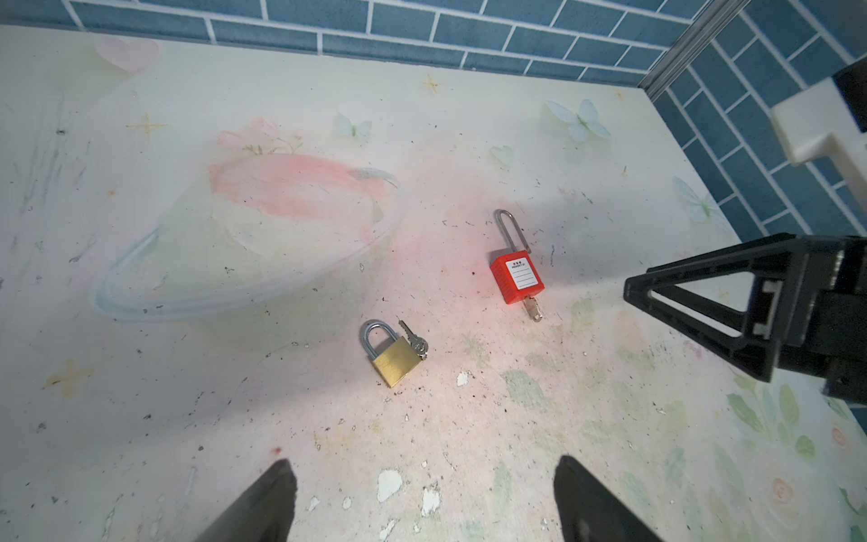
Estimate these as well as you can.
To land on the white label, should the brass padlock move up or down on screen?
up
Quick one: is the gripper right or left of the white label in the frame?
left
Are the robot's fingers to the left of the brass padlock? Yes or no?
no
